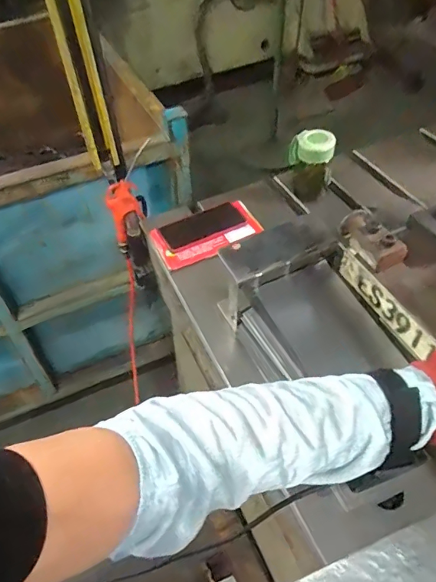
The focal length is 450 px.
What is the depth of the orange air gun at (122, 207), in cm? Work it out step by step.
Opposite edges: (108, 186), (126, 244)
Actual span ≈ 12.6 cm
Span in pixels = √((126 − 108)² + (244 − 186)²) = 61 px
Distance = focal length × actual span / span in pixels = 450 × 12.6 / 61 = 93.0 cm
